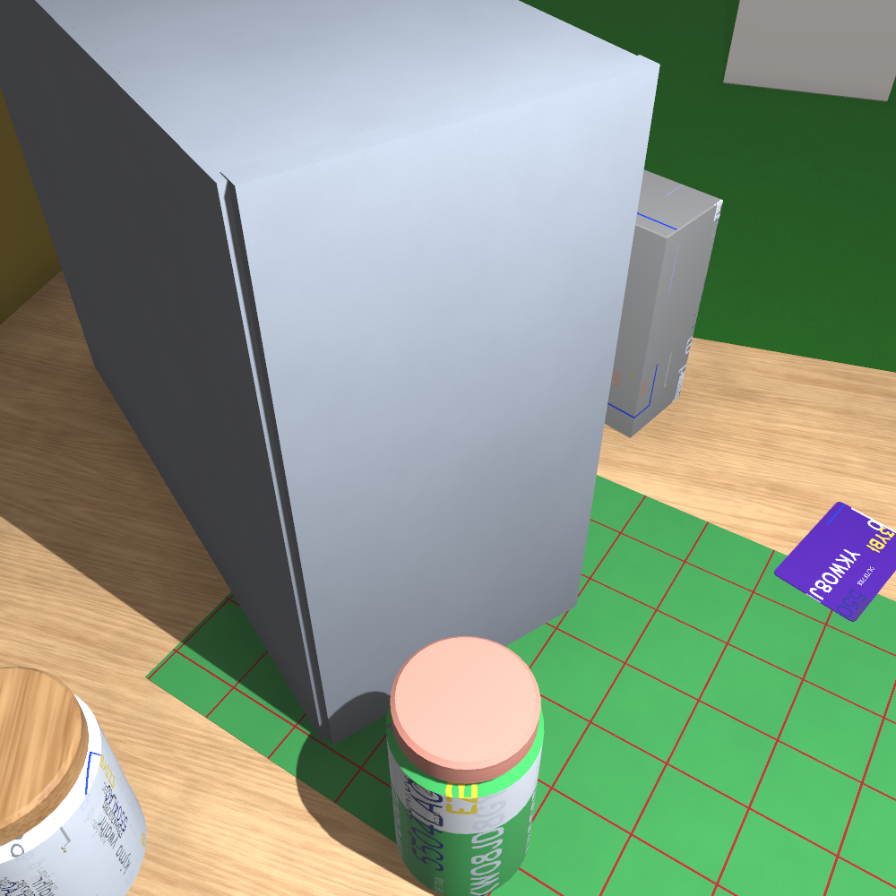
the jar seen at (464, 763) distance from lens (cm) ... 34.8
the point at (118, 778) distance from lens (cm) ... 41.2
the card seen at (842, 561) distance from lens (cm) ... 57.8
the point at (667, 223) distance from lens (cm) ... 56.2
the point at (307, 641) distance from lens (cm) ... 43.0
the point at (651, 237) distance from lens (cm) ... 55.8
